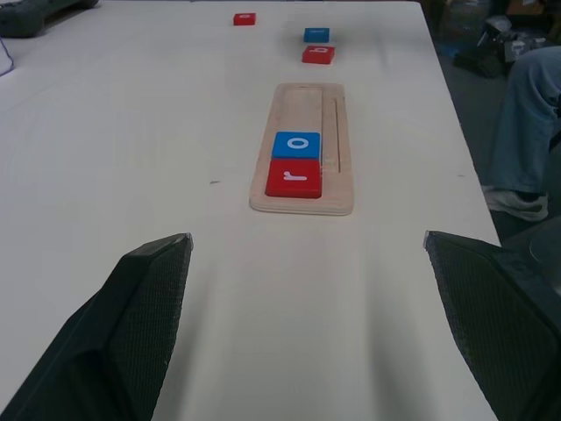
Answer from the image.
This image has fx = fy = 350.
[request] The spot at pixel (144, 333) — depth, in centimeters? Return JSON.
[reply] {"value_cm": 6.9}
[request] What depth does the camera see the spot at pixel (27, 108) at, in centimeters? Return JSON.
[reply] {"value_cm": 28.5}
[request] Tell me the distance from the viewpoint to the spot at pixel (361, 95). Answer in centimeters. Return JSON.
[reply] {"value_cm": 29.1}
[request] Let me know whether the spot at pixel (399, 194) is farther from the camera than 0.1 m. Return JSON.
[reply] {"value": true}
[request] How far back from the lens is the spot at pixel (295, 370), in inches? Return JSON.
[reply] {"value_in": 5.0}
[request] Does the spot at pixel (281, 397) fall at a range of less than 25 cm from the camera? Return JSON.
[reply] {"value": true}
